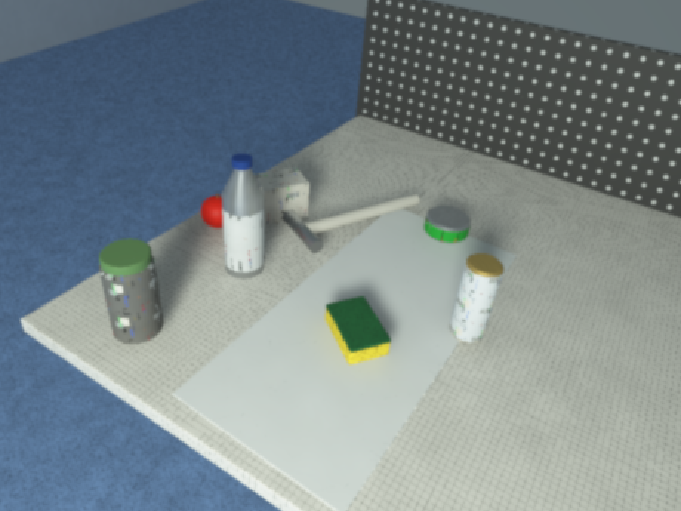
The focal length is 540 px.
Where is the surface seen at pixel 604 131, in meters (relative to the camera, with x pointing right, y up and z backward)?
(0.572, 0.270, -1.163)

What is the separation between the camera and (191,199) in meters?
2.527

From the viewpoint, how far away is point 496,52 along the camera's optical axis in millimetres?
1198

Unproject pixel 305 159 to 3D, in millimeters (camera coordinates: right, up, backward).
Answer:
(-81, 223, -1246)

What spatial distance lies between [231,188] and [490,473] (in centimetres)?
51.5

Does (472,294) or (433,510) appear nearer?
(433,510)

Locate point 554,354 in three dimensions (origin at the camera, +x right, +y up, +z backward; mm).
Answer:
(319, -147, -822)

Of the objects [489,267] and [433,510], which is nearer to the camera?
[433,510]

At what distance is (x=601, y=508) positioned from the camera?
2.094 ft

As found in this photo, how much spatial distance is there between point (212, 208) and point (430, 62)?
67.0cm

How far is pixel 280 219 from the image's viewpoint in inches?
40.70

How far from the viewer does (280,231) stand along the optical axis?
1013 mm

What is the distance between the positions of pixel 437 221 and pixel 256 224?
0.355 m

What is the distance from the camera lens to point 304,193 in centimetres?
102.2

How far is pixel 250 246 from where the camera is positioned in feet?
2.833

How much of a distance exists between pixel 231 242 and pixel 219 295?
8.6 cm

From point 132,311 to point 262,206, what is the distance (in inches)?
9.59

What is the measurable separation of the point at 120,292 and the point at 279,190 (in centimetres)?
37.1

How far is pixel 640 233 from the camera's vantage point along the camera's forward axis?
1.110 m

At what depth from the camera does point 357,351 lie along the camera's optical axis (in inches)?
29.85
